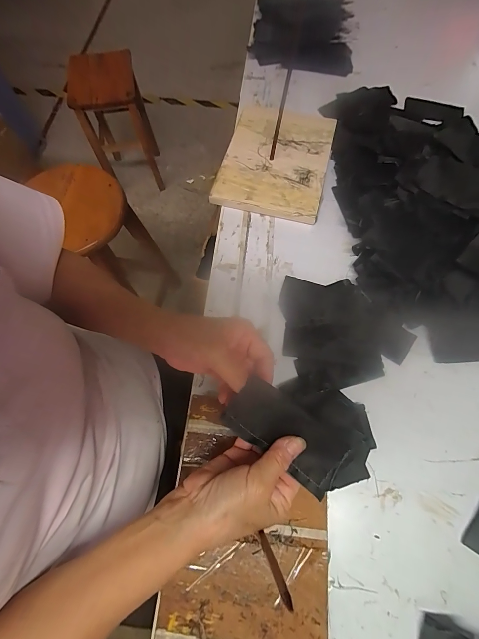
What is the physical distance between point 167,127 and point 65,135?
0.60 meters

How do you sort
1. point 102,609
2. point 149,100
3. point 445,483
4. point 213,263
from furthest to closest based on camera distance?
point 149,100 → point 213,263 → point 445,483 → point 102,609

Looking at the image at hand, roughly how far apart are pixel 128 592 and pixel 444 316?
0.48m

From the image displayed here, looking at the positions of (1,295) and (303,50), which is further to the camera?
(303,50)

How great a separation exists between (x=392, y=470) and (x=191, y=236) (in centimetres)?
125.8

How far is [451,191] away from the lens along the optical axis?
41.0 centimetres

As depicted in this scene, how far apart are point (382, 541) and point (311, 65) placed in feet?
2.92

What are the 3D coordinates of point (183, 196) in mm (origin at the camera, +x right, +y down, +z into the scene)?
(-289, -638, 1540)

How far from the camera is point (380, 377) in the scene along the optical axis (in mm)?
410

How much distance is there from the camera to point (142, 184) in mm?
1625

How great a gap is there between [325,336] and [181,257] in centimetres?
111.4

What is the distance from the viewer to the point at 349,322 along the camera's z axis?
43.1 centimetres

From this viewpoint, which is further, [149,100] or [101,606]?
[149,100]

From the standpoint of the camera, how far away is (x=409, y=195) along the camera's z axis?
0.43 m

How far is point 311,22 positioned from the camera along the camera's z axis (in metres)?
0.71

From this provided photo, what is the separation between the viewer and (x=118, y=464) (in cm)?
32.0

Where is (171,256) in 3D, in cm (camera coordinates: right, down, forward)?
(-32.5, -30.4, 141.9)

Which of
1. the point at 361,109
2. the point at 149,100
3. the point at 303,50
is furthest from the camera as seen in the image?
the point at 149,100

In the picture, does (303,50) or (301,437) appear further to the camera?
(303,50)

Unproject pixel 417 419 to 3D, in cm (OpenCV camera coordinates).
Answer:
(23.7, 13.3, 39.4)

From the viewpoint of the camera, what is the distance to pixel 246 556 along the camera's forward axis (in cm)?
32.9

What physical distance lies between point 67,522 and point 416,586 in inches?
14.71

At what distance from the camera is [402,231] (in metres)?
0.44
